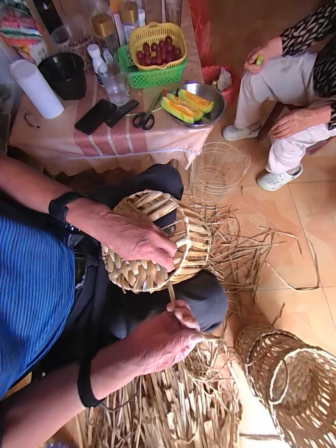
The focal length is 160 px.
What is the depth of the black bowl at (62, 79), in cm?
60.8
